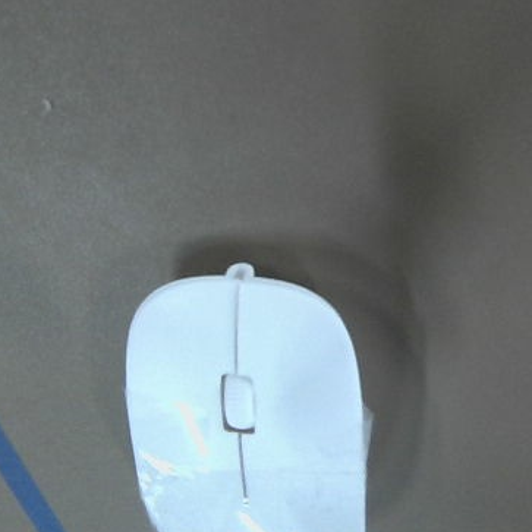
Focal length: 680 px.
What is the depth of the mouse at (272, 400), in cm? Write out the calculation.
True size ≈ 5.8 cm
Edges: (126, 400), (362, 400)
Size in the image = 362 - 126 = 236 px
Depth = focal length * true size / size in the image = 680 * 5.8 / 236 = 16.7 cm
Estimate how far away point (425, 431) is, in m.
0.194
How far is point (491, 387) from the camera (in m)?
0.183
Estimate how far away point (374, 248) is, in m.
0.163
